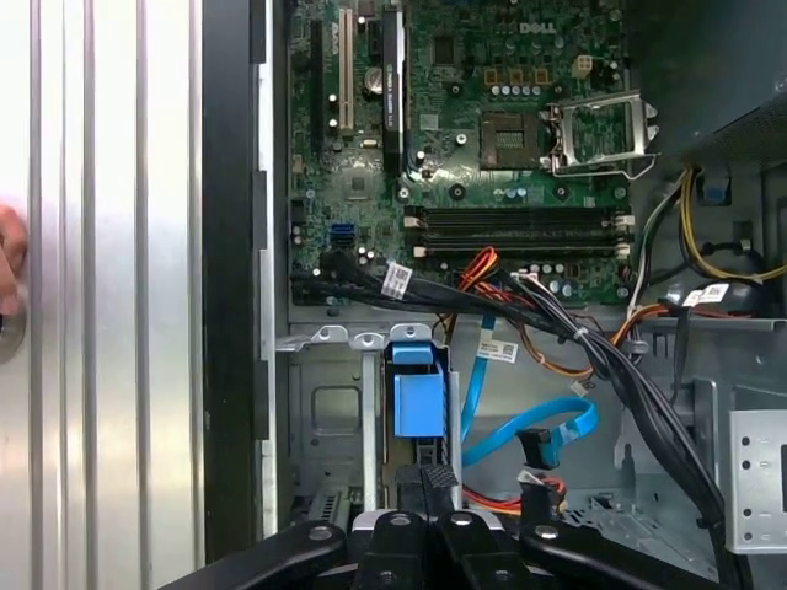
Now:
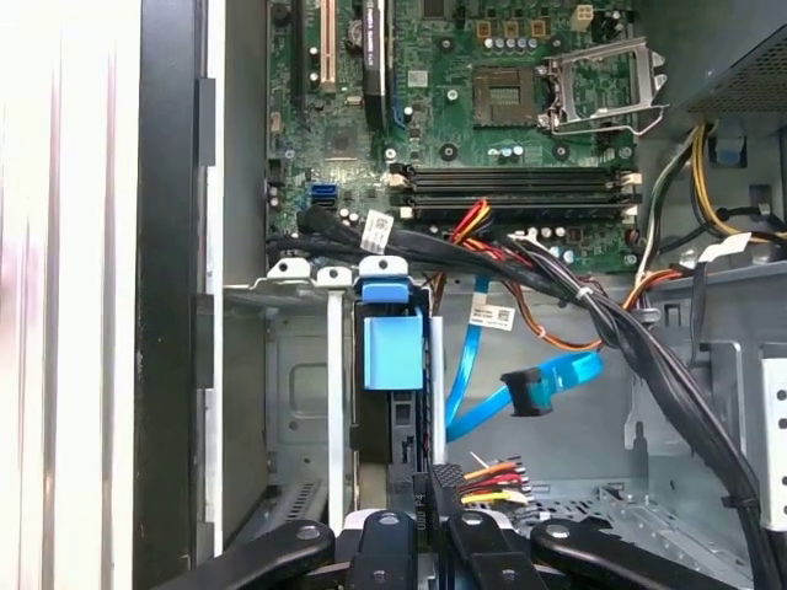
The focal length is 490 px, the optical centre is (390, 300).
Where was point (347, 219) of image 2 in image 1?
[364, 256]
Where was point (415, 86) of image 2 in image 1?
[426, 129]
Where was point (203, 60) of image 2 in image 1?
[255, 154]
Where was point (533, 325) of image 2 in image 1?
[533, 353]
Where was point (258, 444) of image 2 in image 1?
[285, 462]
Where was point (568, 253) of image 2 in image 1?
[566, 287]
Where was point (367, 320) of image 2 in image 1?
[396, 378]
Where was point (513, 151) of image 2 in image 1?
[517, 193]
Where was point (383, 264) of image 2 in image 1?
[410, 331]
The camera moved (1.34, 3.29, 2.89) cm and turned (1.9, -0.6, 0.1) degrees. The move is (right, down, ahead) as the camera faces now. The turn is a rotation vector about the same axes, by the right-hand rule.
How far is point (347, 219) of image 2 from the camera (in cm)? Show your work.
Same point in image 1: (364, 256)
Lens distortion: small
Without the rotation = (364, 256) rotated by (-1.9, 0.6, -0.1) degrees = (369, 272)
Parallax in y = 272 − 219 = 53 px
Pixels from centre = 272 − 300 = -28 px
Depth = (focal length × move down − pixels from centre × move ahead) / parallax = (490 × 3.29 − (-28) × 2.89) / 53 = (1612.1 − (-80.92)) / 53 = 1693.02 / 53 = 31.9 cm
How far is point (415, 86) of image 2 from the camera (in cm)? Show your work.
Same point in image 1: (426, 129)
Lens distortion: small
Without the rotation = (426, 129) rotated by (-1.9, 0.6, -0.1) degrees = (430, 147)
Parallax in y = 147 − 86 = 61 px
Pixels from centre = 147 − 300 = -153 px
Depth = (focal length × move down − pixels from centre × move ahead) / parallax = (490 × 3.29 − (-153) × 2.89) / 61 = (1612.1 − (-442.17)) / 61 = 2054.27 / 61 = 33.7 cm
